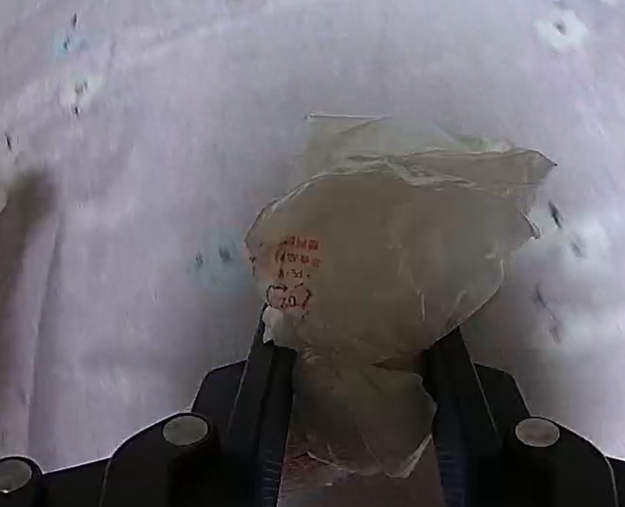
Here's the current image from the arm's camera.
### Depth estimate for the surface at (124, 371), please.
Roughly 189 mm.

### Depth estimate for the surface at (466, 208), please.
Roughly 105 mm.

### Depth estimate for the surface at (216, 425), please.
Roughly 89 mm.

### Depth estimate for the surface at (120, 206), please.
Roughly 211 mm.

### Depth estimate for the surface at (223, 459), please.
Roughly 81 mm.

### Depth estimate for the surface at (436, 54), please.
Roughly 210 mm.

### If you measured straight from the surface at (124, 371) to the surface at (120, 206) with a ruler, what would you get?
Roughly 62 mm.

### Depth estimate for the surface at (164, 69), please.
Roughly 229 mm.

